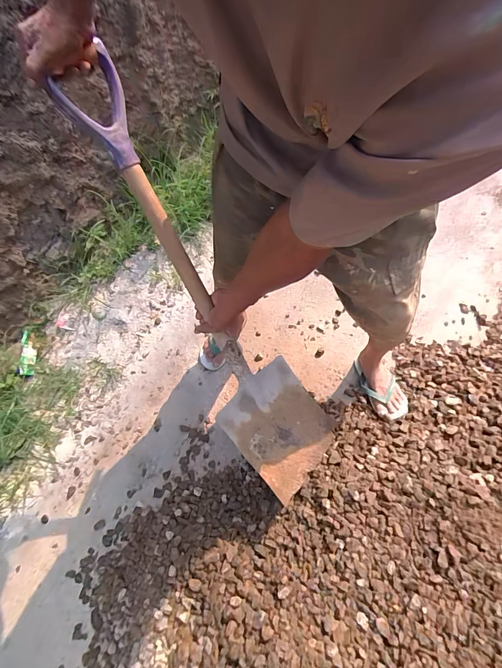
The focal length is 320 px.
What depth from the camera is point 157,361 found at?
4.025ft

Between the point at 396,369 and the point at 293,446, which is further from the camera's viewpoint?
the point at 396,369

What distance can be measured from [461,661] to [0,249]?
1.528 meters

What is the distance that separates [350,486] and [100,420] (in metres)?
0.849

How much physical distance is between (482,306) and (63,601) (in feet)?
5.554

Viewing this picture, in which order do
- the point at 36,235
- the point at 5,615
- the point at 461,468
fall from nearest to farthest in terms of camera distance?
the point at 461,468
the point at 5,615
the point at 36,235

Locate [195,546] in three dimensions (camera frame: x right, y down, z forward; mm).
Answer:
(-149, 567, 866)

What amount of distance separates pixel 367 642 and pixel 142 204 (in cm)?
94.3

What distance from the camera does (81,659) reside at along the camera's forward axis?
2.795 feet

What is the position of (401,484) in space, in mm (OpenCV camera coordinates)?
(380, 383, 823)

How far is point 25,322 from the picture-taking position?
4.026 feet

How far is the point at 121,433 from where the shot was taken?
1.105 m

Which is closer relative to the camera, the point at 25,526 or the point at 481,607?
the point at 481,607

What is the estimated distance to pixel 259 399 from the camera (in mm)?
795

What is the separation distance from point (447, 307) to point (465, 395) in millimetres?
387

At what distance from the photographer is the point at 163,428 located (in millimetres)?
1099

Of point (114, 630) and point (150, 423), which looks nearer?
point (114, 630)

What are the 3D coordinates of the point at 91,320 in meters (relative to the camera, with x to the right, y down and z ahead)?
(-0.631, -0.053, 1.284)

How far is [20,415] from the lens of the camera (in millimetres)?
1103

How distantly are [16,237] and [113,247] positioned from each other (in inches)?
15.18

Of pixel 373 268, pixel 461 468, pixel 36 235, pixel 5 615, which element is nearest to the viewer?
pixel 373 268

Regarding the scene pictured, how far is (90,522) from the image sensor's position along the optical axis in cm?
98.4

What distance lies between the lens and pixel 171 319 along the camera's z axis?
4.264ft
